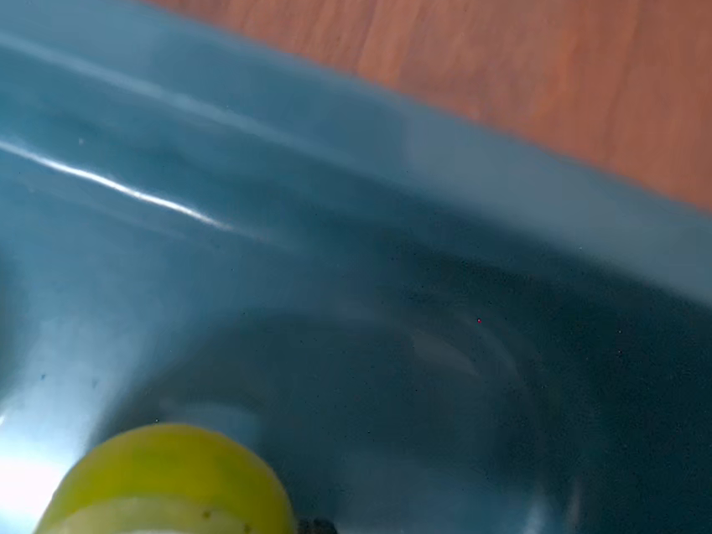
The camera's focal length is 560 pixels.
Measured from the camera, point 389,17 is 10.2 cm away.
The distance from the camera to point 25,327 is 9.7 cm.
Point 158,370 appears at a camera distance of 10.1 cm.
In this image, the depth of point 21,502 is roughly 10.2 cm.
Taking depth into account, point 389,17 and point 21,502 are 11.0 cm apart.
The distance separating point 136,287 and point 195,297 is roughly 1.1 cm.
